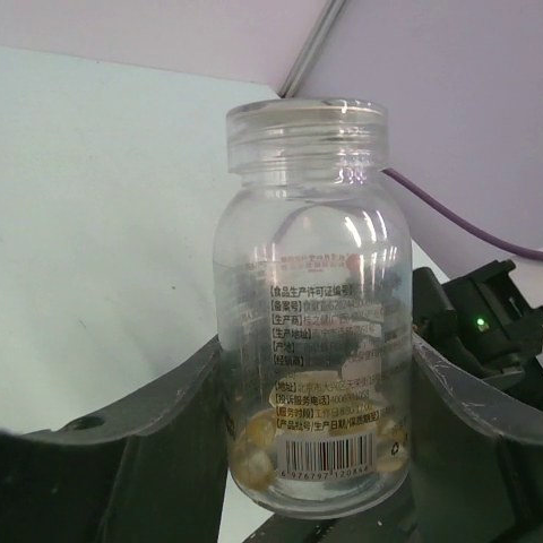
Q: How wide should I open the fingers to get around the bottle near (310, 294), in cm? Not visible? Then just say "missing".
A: 4.9 cm, roughly.
